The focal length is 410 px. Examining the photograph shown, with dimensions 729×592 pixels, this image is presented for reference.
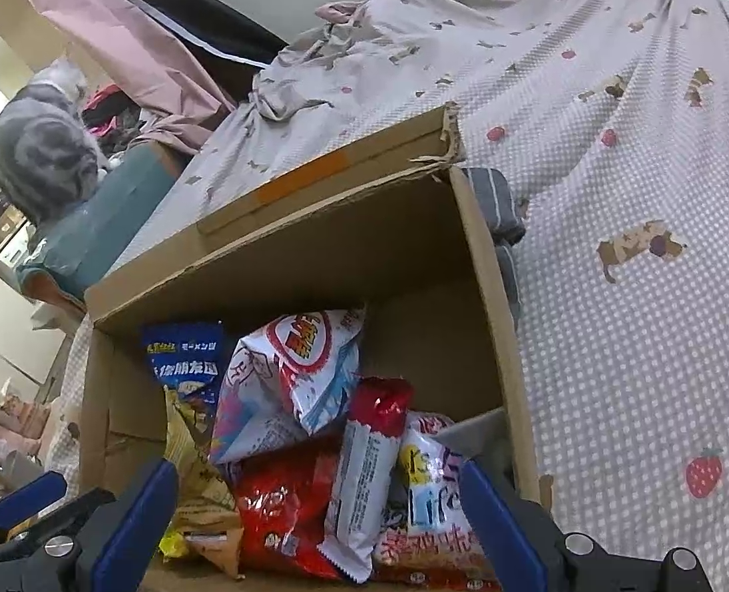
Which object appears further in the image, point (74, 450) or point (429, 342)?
point (74, 450)

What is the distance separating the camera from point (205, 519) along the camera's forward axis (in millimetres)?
176

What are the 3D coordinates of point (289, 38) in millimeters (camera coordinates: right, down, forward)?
(-225, -890, 1191)

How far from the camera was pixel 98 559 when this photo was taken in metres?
0.06

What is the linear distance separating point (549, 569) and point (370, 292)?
0.703 feet

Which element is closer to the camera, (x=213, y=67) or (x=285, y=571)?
(x=285, y=571)

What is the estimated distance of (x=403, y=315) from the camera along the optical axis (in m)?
0.27

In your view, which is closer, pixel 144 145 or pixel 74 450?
pixel 74 450

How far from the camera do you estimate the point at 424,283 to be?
0.846 ft

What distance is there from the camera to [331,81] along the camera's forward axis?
0.87 metres

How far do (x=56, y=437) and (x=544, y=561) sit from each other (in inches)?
21.22

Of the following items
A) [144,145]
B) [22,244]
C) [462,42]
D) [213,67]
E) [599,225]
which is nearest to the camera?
[599,225]

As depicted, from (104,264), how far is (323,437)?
0.50 meters

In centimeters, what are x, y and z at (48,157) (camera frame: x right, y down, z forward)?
(-47.8, -23.9, 47.5)

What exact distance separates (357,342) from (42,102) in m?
0.68

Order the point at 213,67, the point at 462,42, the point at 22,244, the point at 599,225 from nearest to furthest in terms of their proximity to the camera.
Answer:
1. the point at 599,225
2. the point at 462,42
3. the point at 213,67
4. the point at 22,244

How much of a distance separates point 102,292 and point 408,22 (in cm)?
94.8

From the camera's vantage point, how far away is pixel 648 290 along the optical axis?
227 mm

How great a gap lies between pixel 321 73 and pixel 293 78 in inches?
3.44

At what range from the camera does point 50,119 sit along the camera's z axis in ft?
1.55

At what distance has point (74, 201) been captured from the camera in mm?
530

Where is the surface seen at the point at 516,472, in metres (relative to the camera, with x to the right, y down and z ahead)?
(0.050, 0.054, 0.115)

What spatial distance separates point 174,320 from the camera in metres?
0.27
